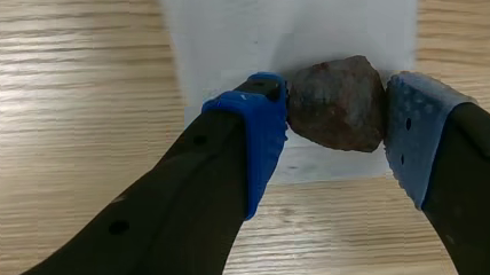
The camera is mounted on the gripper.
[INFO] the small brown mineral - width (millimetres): 29
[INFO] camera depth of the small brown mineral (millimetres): 128
